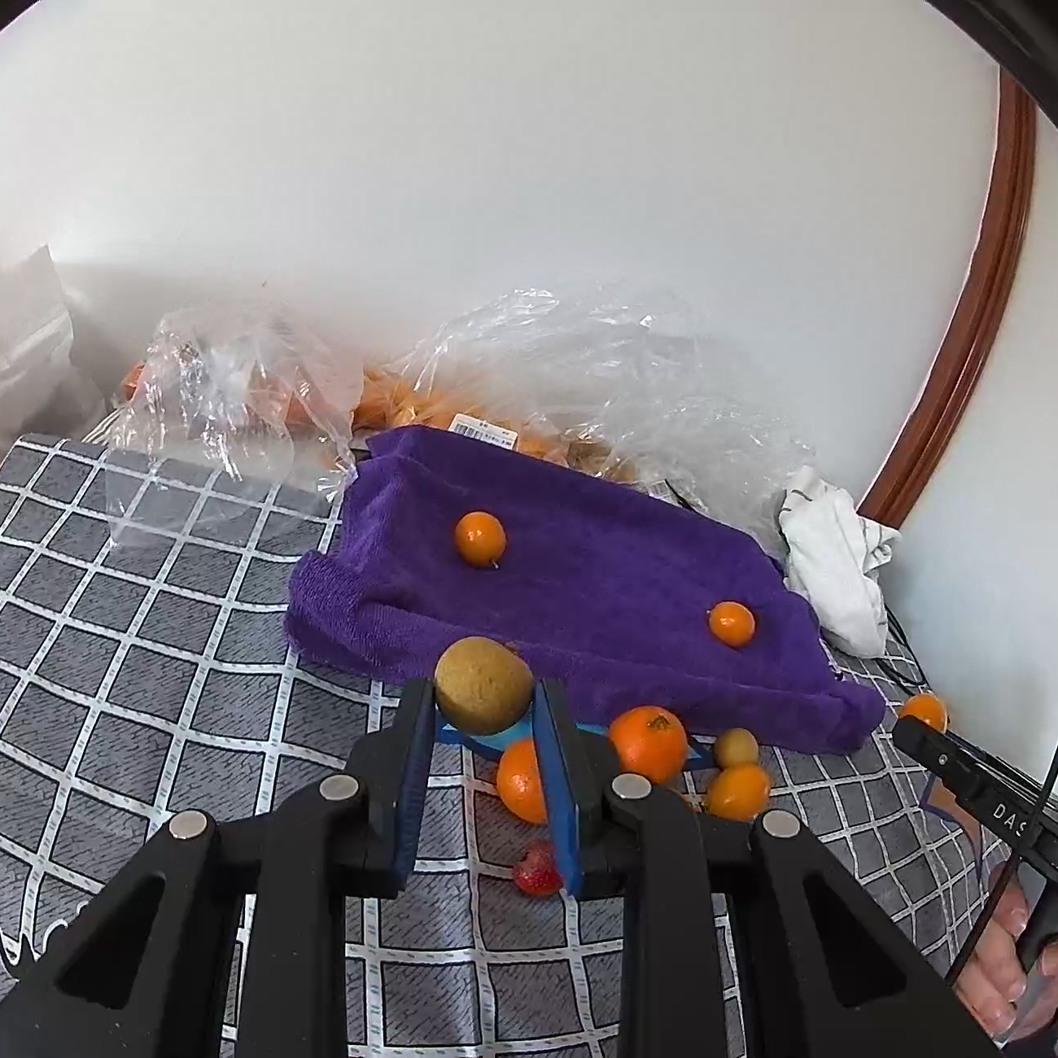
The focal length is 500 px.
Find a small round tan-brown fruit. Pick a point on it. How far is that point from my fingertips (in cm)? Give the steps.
Where the fingertips would meet: pixel (481, 696), depth ≈ 13.1 cm
Small round tan-brown fruit: pixel (483, 681), depth ≈ 11.6 cm
Forward = object depth - fingertip depth = 11.6 - 13.1 = -1.5 cm
Right of the fingertips ≈ 0.0 cm
Down from the fingertips ≈ -0.8 cm
Total distance = sqrt(forward^2 + right^2 + down^2) = sqrt((-1.5)^2 + 0.0^2 + (-0.8)^2) = 1.7 cm
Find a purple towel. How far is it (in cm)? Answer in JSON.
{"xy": [609, 578], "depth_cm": 35.6}
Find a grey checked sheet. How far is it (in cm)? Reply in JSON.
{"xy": [63, 688], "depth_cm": 16.0}
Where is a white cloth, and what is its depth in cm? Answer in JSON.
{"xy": [840, 548], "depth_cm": 40.8}
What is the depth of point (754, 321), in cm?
45.9
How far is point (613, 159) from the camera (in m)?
0.351
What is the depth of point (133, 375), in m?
0.331
